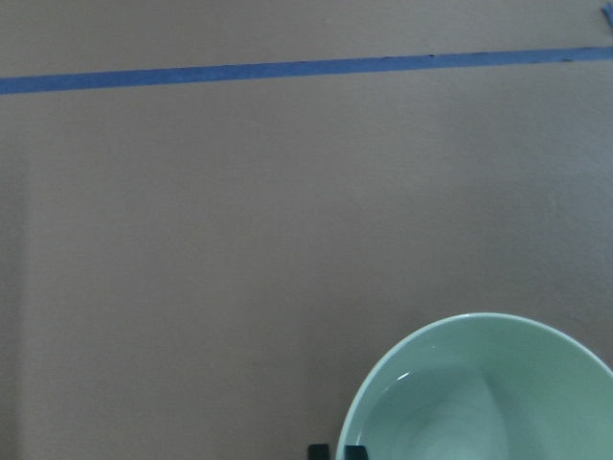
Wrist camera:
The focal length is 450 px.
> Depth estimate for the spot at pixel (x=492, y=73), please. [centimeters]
27.6 cm
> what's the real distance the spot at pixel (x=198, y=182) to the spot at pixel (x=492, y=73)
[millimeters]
192 mm
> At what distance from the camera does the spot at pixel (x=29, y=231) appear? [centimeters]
20.5 cm
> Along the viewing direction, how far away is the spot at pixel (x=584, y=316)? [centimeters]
23.3 cm
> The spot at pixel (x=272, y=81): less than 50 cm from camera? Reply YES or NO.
YES
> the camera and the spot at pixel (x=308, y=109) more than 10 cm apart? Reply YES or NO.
YES
